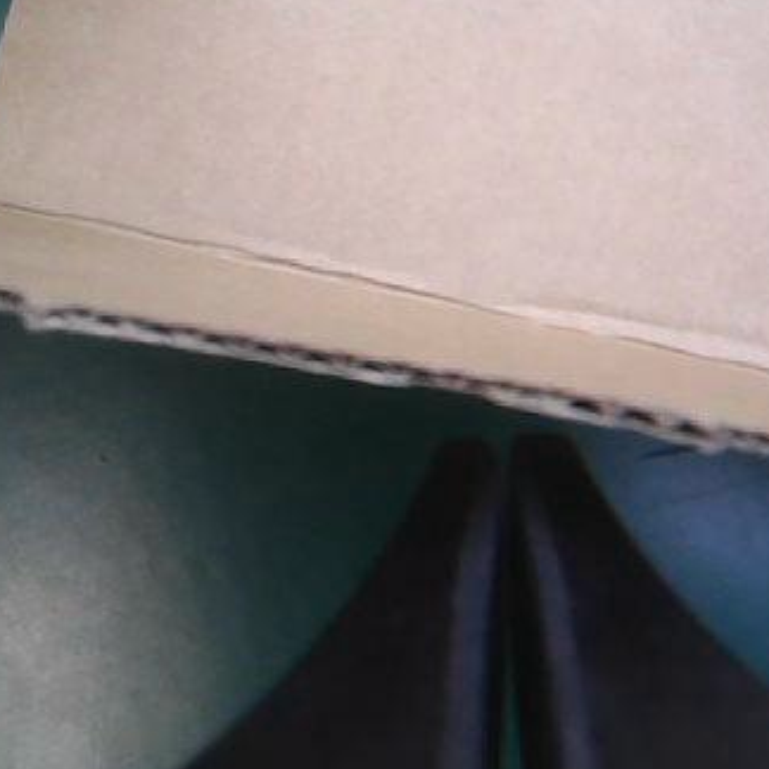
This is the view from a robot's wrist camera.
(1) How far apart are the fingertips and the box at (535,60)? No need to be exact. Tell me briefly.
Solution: About 10 cm.
